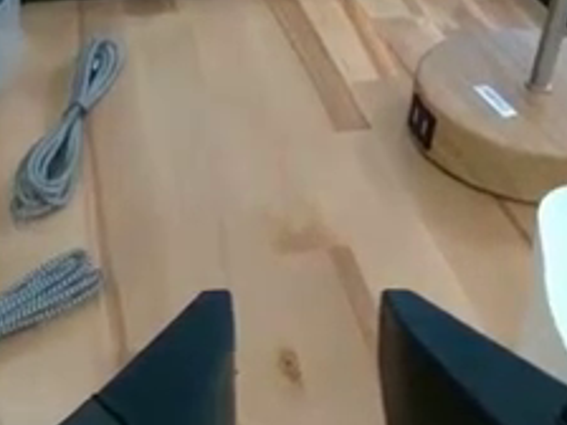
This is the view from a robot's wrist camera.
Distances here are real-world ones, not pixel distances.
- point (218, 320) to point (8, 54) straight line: 47.3 cm
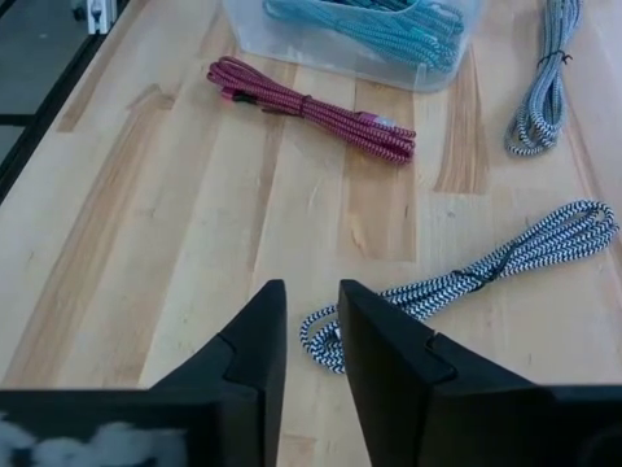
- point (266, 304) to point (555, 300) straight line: 18.0 cm
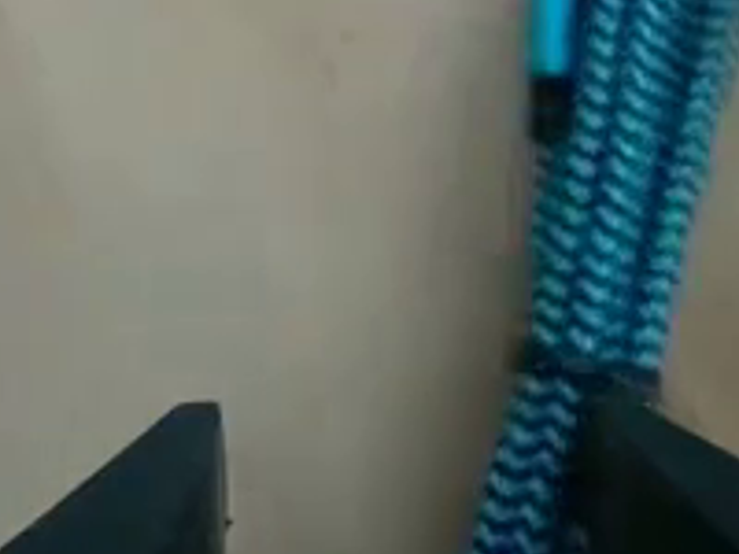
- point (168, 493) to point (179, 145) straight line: 5.5 cm
